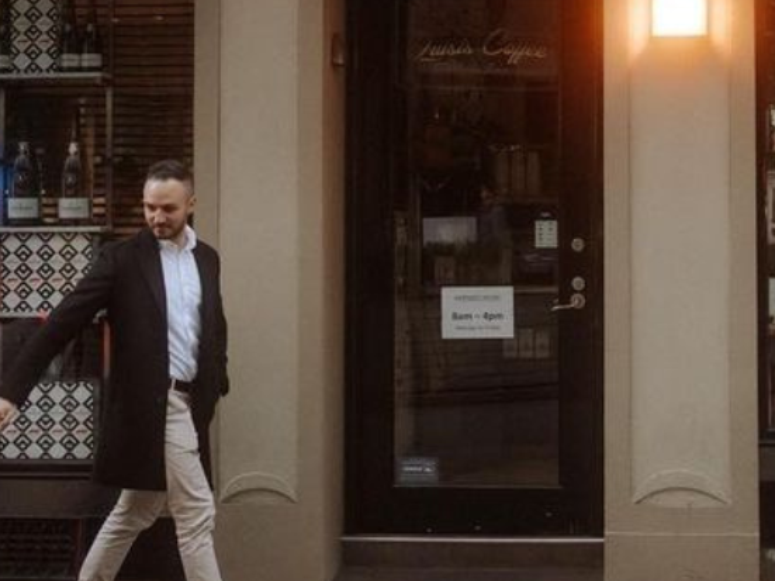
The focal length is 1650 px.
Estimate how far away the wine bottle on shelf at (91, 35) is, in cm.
842.2
